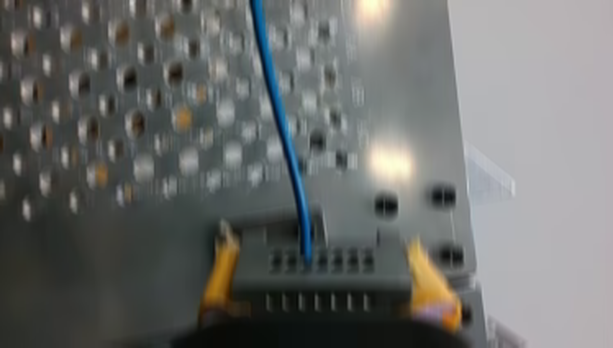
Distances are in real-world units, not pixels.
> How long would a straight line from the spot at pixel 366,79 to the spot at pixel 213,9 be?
approximately 7.6 centimeters
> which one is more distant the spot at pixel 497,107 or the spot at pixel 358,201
the spot at pixel 497,107
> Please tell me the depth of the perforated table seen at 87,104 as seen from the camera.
approximately 22.0 centimeters
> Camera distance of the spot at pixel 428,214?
approximately 24.2 centimeters
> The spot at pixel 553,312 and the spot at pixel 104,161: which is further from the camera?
the spot at pixel 553,312
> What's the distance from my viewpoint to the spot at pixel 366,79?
approximately 23.6 centimeters
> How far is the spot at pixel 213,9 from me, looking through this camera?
approximately 22.5 centimeters
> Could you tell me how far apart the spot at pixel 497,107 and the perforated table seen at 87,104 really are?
approximately 21.5 centimeters
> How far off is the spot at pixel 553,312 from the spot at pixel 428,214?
approximately 12.7 centimeters
